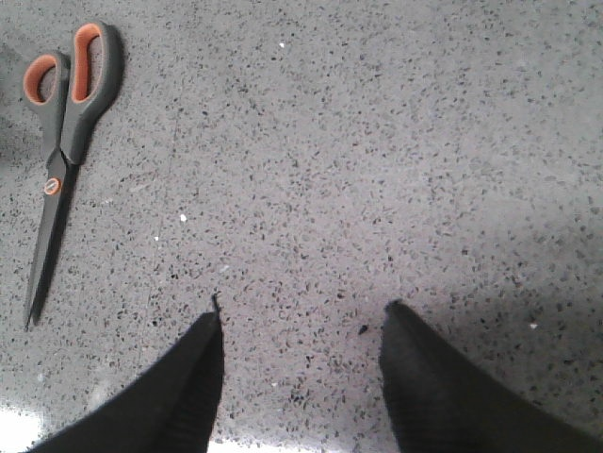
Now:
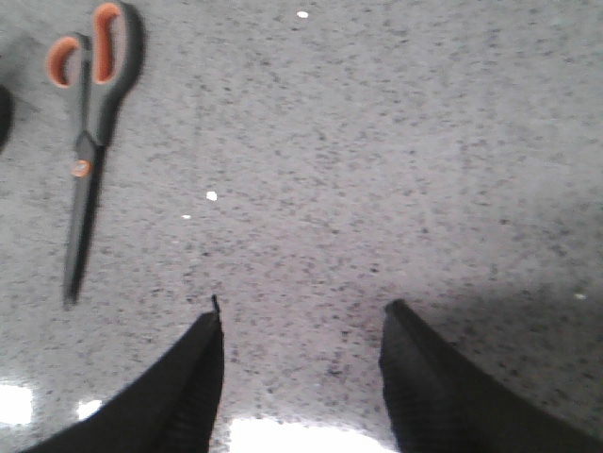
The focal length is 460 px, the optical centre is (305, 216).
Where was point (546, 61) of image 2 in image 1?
[509, 101]
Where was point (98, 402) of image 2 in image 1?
[54, 426]
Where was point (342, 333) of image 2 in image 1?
[306, 358]
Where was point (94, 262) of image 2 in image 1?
[59, 282]
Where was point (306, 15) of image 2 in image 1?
[285, 46]
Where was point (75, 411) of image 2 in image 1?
[30, 436]
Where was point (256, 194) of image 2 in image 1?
[228, 218]
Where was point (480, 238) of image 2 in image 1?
[444, 267]
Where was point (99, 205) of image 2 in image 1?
[68, 224]
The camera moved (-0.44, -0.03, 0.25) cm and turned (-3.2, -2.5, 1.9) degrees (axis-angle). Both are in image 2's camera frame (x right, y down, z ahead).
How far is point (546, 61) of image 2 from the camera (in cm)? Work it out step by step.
Match in image 1: (509, 101)
Lens distortion: small
Corrected for the turn = (509, 101) rotated by (3.2, 2.5, -1.9) degrees = (533, 63)
Disparity in x = 533 - 546 = -13 px
Pixels from centre = 533 - 305 = 228 px
Depth = (focal length × move right - pixels from centre × move ahead) / disparity = (460 × (-0.44) - 228 × 0.25) / (-13) = (-202.4 - 57) / (-13) = -259.4 / (-13) = 20.0 cm
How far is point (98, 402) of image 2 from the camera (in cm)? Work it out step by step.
Match in image 1: (54, 426)
Lens distortion: small
Corrected for the turn = (54, 426) rotated by (3.2, 2.5, -1.9) degrees = (91, 399)
Disparity in x = 91 - 98 = -7 px, too small to triangulate
Depth by eye ≈ 23.8 cm
